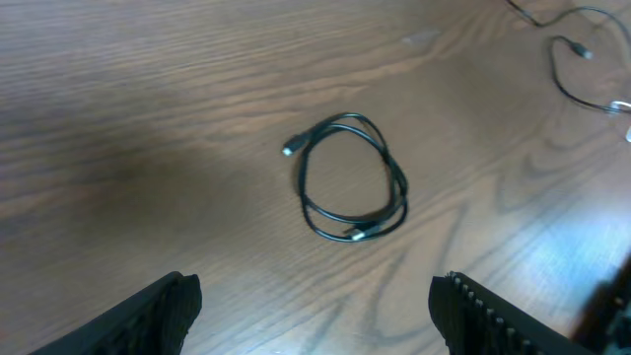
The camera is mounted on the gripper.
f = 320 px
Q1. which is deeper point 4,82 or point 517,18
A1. Point 517,18

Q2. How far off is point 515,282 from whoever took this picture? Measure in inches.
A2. Approximately 14.3 inches

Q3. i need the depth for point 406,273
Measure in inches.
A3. Approximately 12.6 inches

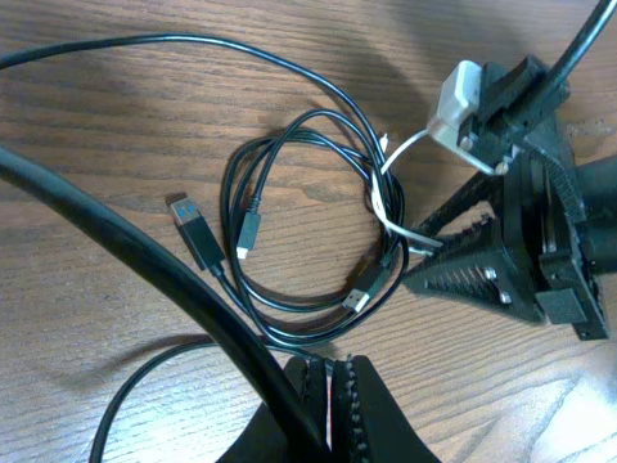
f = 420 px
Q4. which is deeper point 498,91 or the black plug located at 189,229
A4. The black plug located at 189,229

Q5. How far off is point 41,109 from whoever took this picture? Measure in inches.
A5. Approximately 8.3 inches

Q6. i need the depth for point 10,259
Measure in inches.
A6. Approximately 7.7 inches

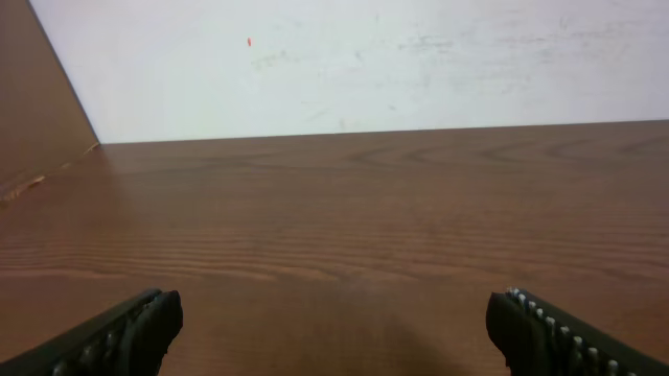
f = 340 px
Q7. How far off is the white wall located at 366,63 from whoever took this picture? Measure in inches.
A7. Approximately 21.8 inches

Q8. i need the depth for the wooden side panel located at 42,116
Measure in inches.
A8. Approximately 22.1 inches

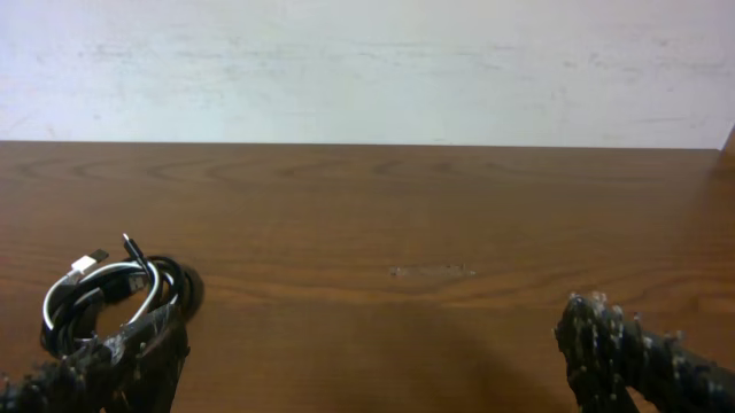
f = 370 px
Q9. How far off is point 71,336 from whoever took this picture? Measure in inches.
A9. Approximately 10.8 inches

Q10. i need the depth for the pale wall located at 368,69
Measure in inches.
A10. Approximately 21.7 inches

